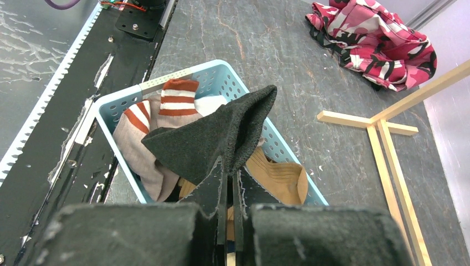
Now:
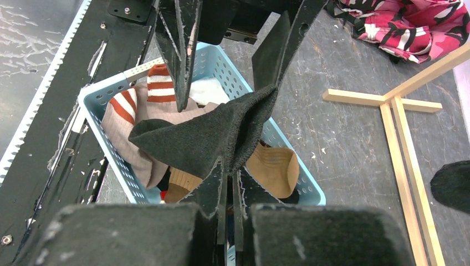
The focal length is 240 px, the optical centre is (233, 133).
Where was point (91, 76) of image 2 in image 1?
[97, 87]
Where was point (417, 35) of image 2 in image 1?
[395, 67]
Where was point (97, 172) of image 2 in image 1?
[101, 185]
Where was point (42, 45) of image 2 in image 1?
[47, 53]
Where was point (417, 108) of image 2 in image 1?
[397, 131]
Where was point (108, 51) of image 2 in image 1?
[114, 64]
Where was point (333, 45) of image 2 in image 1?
[324, 71]
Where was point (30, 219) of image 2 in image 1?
[25, 237]
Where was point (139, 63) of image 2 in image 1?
[145, 77]
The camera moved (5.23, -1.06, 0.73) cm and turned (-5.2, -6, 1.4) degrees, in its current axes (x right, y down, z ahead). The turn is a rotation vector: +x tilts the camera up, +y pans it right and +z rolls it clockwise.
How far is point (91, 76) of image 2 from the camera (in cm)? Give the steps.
Same point in image 1: (97, 87)
Lens distortion: small
Corrected for the turn = (97, 87) rotated by (5.2, 6, -1.4) degrees = (125, 70)
Parallax in x = 125 - 91 = 34 px
Pixels from centre = 125 - 233 = -108 px
Depth = (focal length * move right - pixels from centre * move ahead) / parallax = (240 * 5.23 - (-108) * 0.73) / 34 = (1255.2 - (-78.84)) / 34 = 1334.04 / 34 = 39.2 cm
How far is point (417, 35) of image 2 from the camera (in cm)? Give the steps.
Same point in image 1: (395, 67)
Lens distortion: small
Corrected for the turn = (395, 67) rotated by (5.2, 6, -1.4) degrees = (439, 31)
Parallax in x = 439 - 417 = 22 px
Pixels from centre = 439 - 233 = 206 px
Depth = (focal length * move right - pixels from centre * move ahead) / parallax = (240 * 5.23 - 206 * 0.73) / 22 = (1255.2 - 150.38) / 22 = 1104.82 / 22 = 50.2 cm
